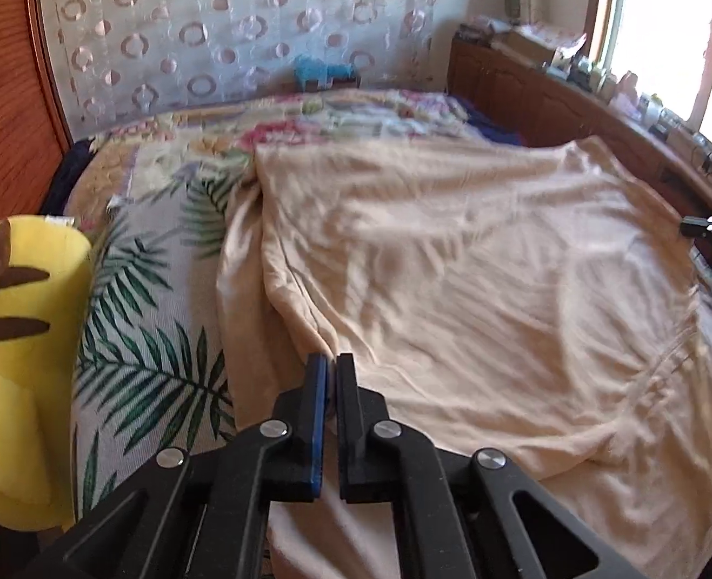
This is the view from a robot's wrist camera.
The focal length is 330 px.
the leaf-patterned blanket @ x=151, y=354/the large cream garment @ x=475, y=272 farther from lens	large cream garment
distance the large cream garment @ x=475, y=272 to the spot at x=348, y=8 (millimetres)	1782
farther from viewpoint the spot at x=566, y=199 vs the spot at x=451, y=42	spot at x=451, y=42
